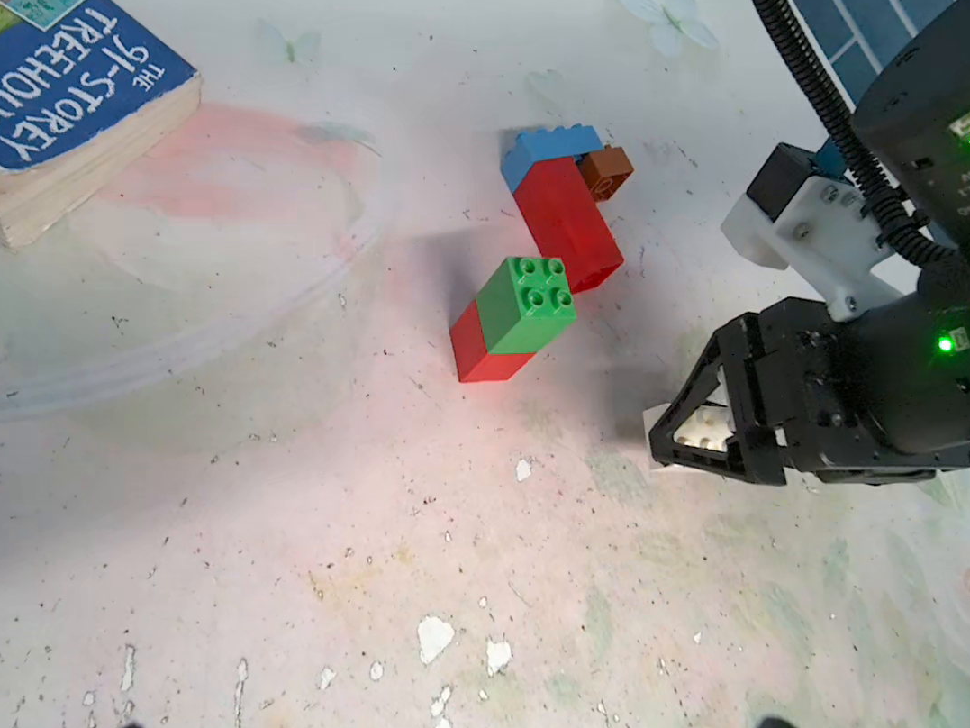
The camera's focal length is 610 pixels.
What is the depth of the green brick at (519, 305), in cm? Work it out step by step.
Real size ≈ 4.7 cm
Edge pixels: (479, 313), (570, 295)
Size in the image = √((570 - 479)² + (313 - 295)²) = 93 px
Distance from the camera = focal length · real size / size in the image = 610 · 4.7 / 93 = 30.8 cm
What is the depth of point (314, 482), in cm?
30.1
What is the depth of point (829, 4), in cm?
68.8
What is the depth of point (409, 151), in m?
0.392
